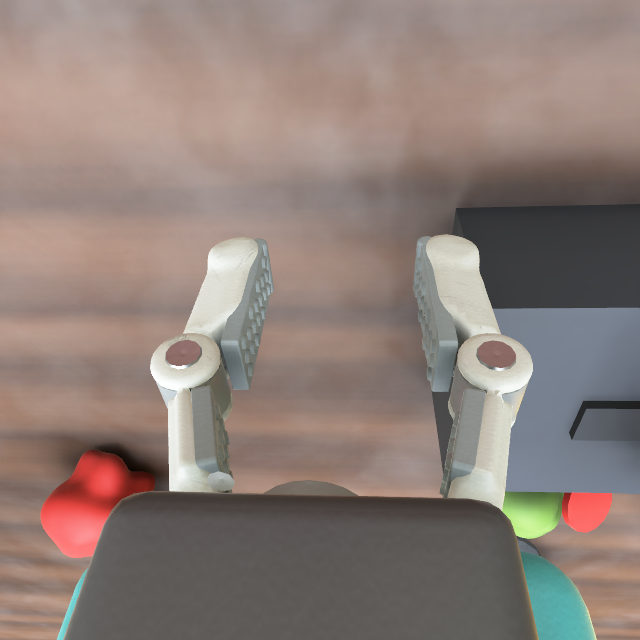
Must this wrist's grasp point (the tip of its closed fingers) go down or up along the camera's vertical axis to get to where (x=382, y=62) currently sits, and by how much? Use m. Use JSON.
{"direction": "up", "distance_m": 0.063}

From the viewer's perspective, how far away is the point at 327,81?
147 mm

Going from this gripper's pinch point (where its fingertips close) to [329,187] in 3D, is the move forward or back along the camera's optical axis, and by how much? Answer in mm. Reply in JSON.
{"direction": "forward", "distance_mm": 49}

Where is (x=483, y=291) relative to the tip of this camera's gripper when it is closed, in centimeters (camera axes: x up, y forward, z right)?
(-0.1, -1.3, 2.8)

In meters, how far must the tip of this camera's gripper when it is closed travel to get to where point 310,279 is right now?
0.07

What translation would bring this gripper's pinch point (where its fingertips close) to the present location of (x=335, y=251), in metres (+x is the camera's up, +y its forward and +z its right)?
(0.017, 0.065, 0.001)

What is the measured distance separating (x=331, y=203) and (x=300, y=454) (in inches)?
5.85

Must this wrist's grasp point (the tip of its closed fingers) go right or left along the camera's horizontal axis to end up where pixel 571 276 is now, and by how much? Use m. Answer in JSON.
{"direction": "right", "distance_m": 0.063}

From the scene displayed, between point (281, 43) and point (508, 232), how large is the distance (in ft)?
0.28

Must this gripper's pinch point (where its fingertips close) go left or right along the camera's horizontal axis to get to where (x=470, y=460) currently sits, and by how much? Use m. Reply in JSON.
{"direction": "right", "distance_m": 0.018}

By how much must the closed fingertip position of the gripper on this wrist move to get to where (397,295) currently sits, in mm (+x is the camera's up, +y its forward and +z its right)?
(2, 78, 24)

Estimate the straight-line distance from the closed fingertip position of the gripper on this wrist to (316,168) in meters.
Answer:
0.06

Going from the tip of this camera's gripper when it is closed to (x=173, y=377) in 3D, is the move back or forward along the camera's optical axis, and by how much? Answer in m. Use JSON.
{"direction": "back", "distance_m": 0.027}

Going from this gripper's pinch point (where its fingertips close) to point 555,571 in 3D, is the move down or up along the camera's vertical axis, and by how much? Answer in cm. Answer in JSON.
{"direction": "down", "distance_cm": 3.4}

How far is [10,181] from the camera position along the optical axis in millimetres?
173

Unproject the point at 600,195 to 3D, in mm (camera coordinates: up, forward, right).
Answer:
(39, 166, 89)

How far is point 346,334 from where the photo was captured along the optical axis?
213 mm

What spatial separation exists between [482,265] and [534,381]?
0.04m

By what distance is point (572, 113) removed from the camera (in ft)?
0.49

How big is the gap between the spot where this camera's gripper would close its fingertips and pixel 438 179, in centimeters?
6.7
